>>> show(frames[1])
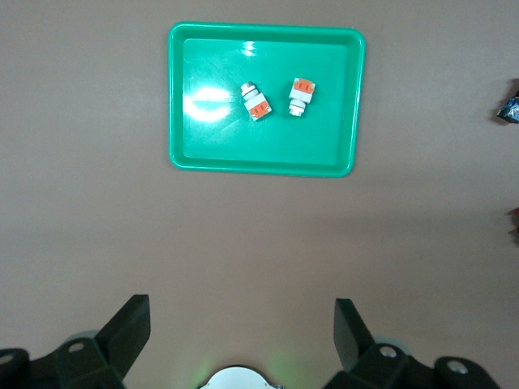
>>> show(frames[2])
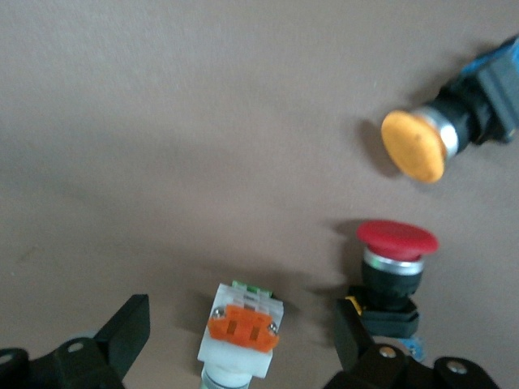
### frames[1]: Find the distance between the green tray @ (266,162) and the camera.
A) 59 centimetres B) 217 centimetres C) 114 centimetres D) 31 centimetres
A) 59 centimetres

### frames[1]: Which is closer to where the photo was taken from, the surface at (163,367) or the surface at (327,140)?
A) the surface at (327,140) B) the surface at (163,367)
A) the surface at (327,140)

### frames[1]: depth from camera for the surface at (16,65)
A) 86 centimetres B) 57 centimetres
B) 57 centimetres

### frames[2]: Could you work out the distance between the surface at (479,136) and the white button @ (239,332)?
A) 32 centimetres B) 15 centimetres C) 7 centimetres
B) 15 centimetres

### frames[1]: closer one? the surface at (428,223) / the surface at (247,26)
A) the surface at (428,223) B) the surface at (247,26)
B) the surface at (247,26)

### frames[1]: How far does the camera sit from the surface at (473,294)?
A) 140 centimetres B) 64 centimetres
B) 64 centimetres

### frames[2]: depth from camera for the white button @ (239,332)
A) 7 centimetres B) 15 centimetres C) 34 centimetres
B) 15 centimetres

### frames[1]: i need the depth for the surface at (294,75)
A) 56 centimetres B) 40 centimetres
A) 56 centimetres

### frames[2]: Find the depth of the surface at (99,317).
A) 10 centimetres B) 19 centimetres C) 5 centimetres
B) 19 centimetres

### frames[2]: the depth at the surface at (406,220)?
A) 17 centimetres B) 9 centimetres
A) 17 centimetres

